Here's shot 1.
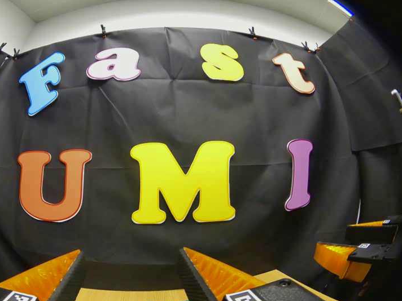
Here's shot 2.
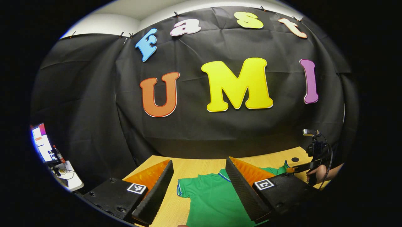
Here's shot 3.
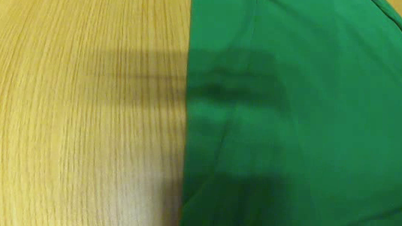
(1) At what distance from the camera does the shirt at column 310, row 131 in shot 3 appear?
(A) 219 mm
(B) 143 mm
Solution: (B)
